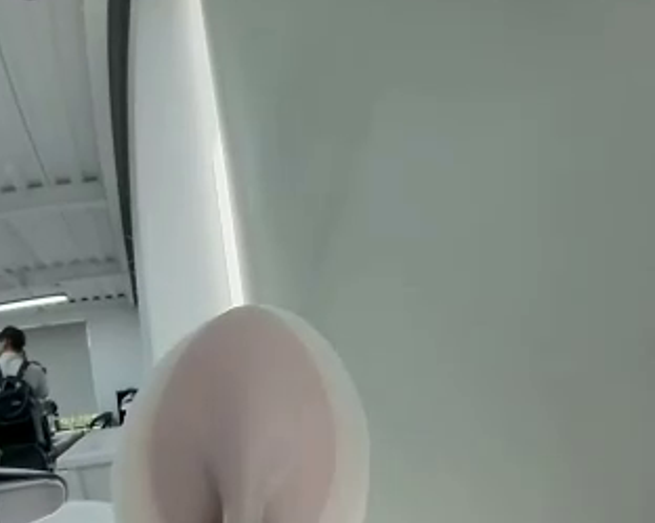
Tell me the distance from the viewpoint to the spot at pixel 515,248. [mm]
The depth of the spot at pixel 515,248 is 192 millimetres.
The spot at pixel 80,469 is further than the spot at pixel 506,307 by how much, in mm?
In this image, the spot at pixel 80,469 is behind the spot at pixel 506,307 by roughly 801 millimetres.
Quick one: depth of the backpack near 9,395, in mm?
The backpack near 9,395 sits 1160 millimetres from the camera.
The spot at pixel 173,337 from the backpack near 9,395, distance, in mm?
The estimated distance from the backpack near 9,395 to the spot at pixel 173,337 is 1786 millimetres.
